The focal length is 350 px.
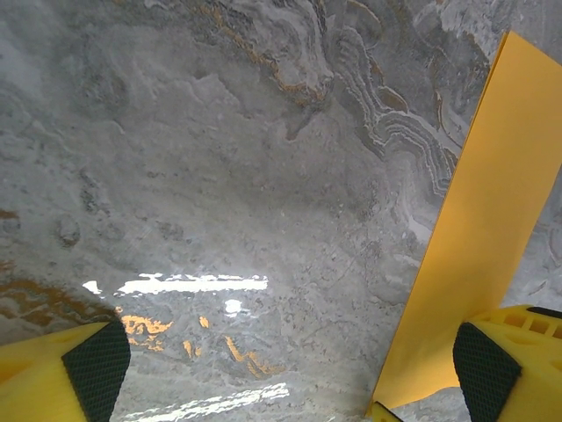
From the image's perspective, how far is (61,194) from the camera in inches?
3.00

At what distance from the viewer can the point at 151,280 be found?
0.09m

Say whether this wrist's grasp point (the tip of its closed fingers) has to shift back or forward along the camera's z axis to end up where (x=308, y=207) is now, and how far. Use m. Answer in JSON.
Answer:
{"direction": "forward", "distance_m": 0.021}

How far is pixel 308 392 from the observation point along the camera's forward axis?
0.15m

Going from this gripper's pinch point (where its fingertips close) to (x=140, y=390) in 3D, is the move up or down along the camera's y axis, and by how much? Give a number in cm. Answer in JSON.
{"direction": "down", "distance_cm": 1.9}

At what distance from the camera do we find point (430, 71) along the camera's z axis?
0.12 m

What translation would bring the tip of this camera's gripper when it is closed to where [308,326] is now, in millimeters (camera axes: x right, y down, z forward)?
(8, 9, 40)

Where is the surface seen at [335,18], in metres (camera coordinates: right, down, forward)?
(0.014, -0.055, 0.097)

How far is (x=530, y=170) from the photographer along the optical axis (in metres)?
0.19

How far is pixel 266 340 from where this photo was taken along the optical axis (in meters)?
0.12

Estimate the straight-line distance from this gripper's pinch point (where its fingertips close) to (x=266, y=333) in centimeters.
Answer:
3.2

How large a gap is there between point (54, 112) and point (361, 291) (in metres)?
0.12

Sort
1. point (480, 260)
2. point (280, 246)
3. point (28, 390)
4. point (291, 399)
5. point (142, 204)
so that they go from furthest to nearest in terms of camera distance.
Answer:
point (480, 260) > point (291, 399) > point (280, 246) > point (142, 204) > point (28, 390)

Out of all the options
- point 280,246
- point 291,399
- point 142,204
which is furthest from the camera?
point 291,399

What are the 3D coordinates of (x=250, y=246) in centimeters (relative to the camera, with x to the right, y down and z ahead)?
(-1.1, 1.1, 10.7)

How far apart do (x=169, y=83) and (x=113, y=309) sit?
2.36 inches

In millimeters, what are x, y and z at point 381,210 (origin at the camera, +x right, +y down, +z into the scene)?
(37, 0, 134)

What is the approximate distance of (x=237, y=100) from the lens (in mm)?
90

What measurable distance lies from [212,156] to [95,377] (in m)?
0.06

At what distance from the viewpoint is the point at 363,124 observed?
11.5cm

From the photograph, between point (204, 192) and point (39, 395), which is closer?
point (39, 395)

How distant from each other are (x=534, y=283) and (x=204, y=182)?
25.8 centimetres

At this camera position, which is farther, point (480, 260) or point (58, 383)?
point (480, 260)

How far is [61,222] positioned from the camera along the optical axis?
0.256ft

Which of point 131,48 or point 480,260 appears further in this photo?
point 480,260

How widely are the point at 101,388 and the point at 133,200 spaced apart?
4.6 cm

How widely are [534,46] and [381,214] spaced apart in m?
0.11
